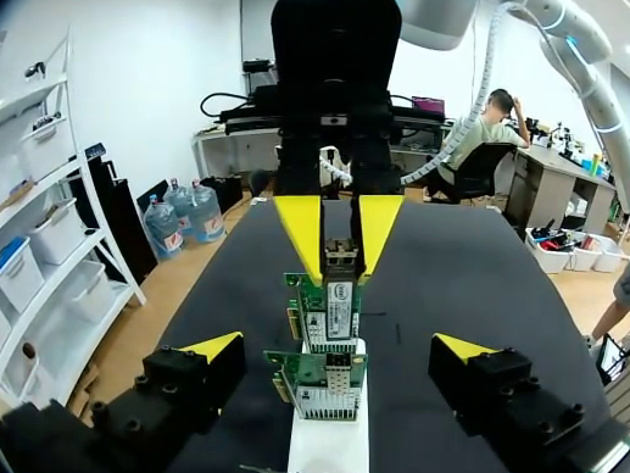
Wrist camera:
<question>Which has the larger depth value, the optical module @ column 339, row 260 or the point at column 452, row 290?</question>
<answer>point at column 452, row 290</answer>
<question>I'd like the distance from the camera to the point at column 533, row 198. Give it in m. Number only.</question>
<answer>1.340</answer>
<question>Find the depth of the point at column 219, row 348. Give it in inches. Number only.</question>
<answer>3.5</answer>
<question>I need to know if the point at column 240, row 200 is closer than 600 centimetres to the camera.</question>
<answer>Yes</answer>
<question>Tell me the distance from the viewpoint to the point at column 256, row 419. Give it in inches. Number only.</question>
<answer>9.0</answer>
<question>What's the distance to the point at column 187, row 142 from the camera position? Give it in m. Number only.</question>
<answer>2.359</answer>
